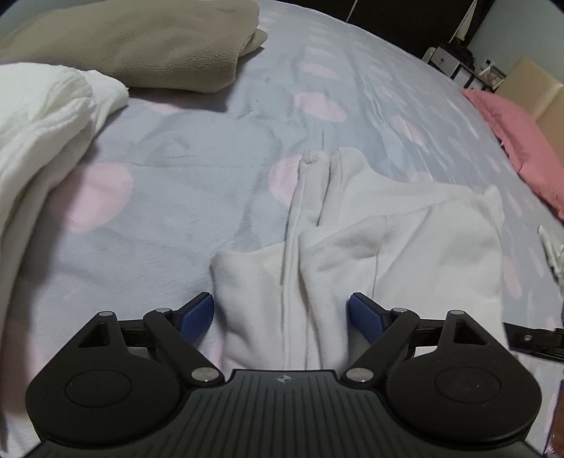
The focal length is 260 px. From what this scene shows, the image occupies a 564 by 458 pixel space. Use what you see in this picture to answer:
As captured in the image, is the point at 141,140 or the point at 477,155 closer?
the point at 141,140

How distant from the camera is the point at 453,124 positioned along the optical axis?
0.517 metres

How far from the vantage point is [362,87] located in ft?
1.333

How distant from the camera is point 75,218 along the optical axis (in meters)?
0.146

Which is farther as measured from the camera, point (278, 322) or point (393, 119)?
point (393, 119)

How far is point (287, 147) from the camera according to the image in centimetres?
24.6

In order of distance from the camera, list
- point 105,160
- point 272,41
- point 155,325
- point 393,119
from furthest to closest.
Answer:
point 272,41, point 393,119, point 105,160, point 155,325

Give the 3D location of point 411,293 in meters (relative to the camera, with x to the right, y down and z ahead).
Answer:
(0.088, 0.040, 0.164)

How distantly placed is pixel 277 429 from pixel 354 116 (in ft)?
1.197

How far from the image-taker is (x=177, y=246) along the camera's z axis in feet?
0.530

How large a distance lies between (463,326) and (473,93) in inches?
54.31

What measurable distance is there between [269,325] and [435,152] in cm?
39.4

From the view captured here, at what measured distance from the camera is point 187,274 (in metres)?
0.154

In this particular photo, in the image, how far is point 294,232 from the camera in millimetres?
187

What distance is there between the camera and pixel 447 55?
1.255m

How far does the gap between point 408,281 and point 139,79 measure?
30.5 cm

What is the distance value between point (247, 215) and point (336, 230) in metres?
0.065

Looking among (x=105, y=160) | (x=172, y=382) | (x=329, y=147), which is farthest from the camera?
(x=329, y=147)

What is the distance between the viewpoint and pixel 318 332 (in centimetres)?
14.6

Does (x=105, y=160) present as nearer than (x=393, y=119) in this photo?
Yes

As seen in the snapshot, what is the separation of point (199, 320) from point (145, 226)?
3.30 inches

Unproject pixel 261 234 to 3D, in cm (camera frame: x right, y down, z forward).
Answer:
(-1.6, -0.1, 18.5)

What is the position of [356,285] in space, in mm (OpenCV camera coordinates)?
(47, 32, 165)
